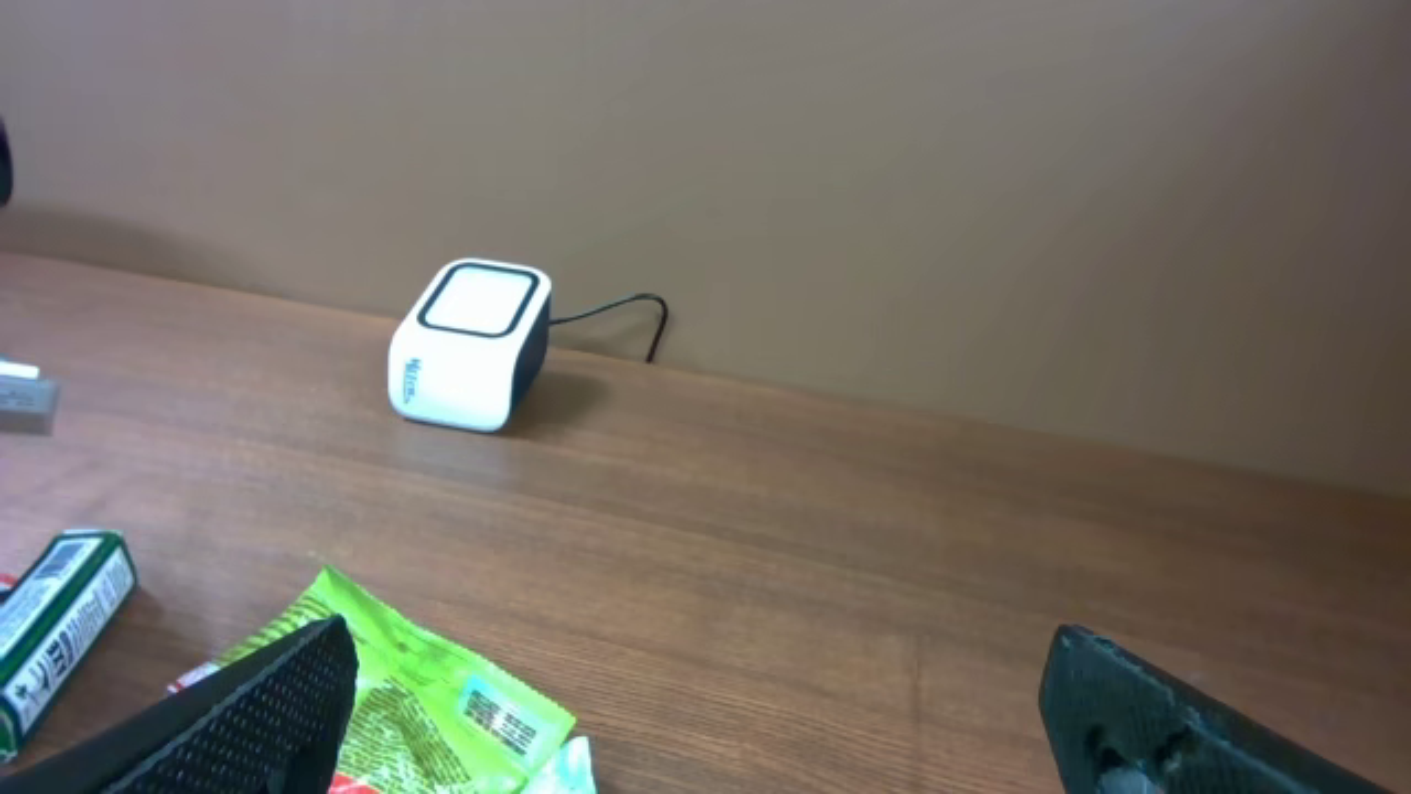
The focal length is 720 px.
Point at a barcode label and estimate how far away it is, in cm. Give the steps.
Pixel: (492, 715)
Edges: (465, 690), (532, 744)
Apparent size = sqrt((532 - 465)^2 + (744 - 690)^2) = 86 px
True size: about 3.2 cm
Depth = focal length * true size / apparent size = 720 * 3.2 / 86 = 26.8 cm
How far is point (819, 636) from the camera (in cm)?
36.1
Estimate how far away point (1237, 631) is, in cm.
40.4
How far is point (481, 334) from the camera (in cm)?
49.5
